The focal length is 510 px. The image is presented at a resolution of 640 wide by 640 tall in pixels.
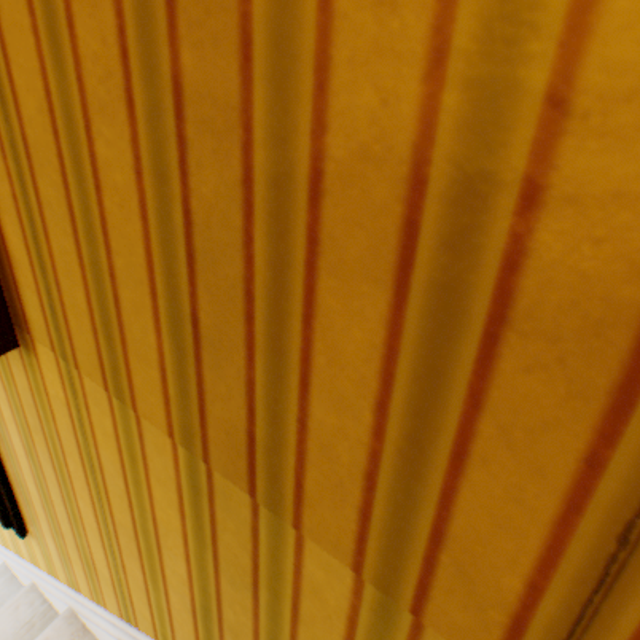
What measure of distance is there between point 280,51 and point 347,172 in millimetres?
110

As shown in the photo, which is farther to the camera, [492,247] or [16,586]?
[16,586]

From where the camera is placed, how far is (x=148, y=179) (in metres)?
0.54

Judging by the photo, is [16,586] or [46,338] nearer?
[46,338]

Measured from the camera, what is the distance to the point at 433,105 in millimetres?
341

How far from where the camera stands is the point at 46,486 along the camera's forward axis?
1394 millimetres

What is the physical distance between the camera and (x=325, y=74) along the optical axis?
37 centimetres

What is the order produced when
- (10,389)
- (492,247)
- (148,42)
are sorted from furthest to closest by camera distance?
(10,389) → (148,42) → (492,247)

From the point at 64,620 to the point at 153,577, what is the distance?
0.97m

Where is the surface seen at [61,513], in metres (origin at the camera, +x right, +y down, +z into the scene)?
(-0.73, 0.53, 1.43)

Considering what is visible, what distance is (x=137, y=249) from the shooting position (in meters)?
0.62

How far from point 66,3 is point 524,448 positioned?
610 mm

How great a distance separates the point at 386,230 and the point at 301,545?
49 cm

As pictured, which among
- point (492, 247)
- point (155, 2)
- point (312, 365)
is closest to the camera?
point (492, 247)

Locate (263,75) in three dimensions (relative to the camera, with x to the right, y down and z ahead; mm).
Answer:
(-47, -203, 395)

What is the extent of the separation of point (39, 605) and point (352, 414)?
2.17 meters

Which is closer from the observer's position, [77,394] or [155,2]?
[155,2]

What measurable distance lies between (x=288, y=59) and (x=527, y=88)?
0.57ft

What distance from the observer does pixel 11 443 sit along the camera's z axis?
143 cm

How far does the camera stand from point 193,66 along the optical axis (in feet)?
1.40

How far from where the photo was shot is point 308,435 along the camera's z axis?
60 centimetres

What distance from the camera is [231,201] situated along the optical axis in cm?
49

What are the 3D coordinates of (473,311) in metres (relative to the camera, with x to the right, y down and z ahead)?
(0.11, -0.01, 0.41)
